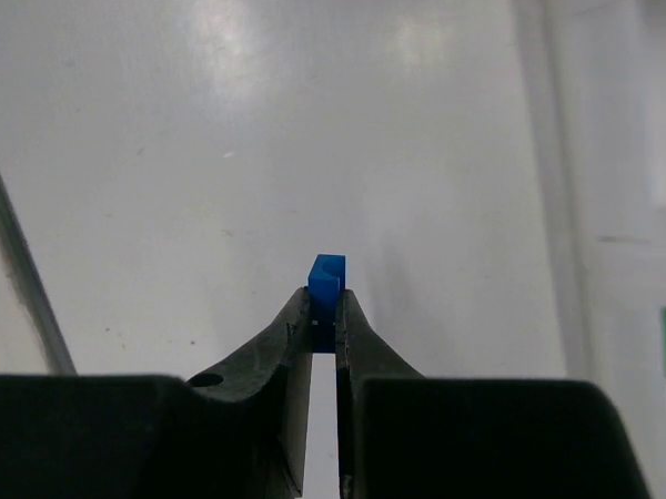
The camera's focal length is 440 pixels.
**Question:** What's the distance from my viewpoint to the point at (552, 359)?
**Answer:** 23.6 centimetres.

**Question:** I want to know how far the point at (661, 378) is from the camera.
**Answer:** 18.8 centimetres.

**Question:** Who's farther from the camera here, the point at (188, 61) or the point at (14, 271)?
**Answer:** The point at (14, 271).

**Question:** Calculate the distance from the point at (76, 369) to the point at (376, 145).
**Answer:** 21.3 centimetres.

